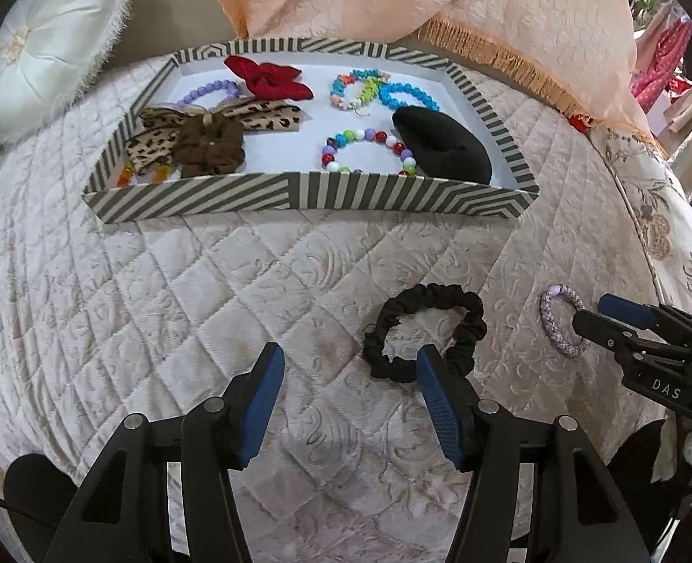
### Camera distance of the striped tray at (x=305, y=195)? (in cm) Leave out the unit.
16.3

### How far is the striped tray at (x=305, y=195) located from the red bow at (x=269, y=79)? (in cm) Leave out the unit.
12.8

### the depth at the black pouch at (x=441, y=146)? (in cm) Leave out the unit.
18.5

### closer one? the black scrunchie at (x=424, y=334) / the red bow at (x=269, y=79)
black scrunchie

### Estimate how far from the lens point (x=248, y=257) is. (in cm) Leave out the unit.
16.1

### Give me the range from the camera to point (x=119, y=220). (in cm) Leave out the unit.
15.4

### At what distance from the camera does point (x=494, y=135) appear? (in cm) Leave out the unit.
21.8

